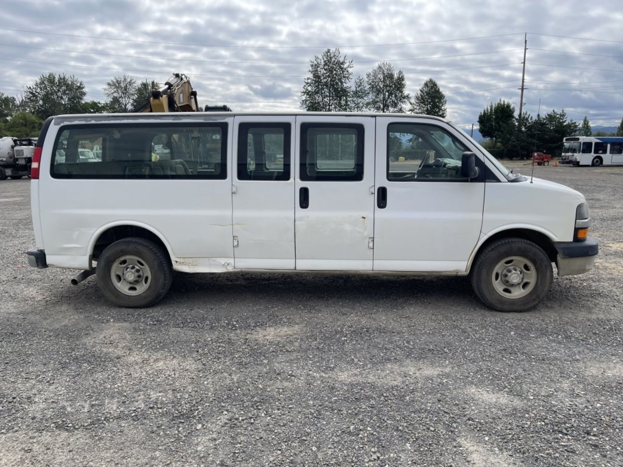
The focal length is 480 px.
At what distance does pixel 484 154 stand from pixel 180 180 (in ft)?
10.9

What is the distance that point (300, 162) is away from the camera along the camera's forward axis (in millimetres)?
5246

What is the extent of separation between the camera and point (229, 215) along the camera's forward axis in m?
5.36

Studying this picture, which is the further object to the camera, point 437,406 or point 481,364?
point 481,364

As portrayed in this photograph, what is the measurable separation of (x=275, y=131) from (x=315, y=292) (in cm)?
210

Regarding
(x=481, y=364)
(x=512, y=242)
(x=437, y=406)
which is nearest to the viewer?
(x=437, y=406)

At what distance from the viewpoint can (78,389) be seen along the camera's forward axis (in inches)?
146

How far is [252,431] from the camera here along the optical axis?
3.15 meters

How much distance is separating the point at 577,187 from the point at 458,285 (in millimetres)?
18600

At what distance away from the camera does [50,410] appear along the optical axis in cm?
341

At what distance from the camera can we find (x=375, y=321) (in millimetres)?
5074

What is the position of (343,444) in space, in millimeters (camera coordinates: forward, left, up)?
(3002, -199, -1315)

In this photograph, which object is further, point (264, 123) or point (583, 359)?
point (264, 123)

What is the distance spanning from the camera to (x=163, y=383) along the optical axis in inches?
149

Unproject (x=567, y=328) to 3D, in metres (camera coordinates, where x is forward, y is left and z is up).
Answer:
(4.88, -2.59, -0.96)

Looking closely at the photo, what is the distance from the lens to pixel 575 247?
516cm

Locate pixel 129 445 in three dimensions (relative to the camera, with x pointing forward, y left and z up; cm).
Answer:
(301, 113, -132)

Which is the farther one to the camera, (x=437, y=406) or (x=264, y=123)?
(x=264, y=123)

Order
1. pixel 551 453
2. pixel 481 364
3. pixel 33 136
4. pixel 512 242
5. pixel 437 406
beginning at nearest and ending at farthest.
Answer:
pixel 551 453, pixel 437 406, pixel 481 364, pixel 512 242, pixel 33 136

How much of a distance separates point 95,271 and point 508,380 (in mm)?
4583

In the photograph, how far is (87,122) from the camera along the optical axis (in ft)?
17.8

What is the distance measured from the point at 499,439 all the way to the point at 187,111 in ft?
20.9

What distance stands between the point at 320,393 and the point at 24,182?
2836cm
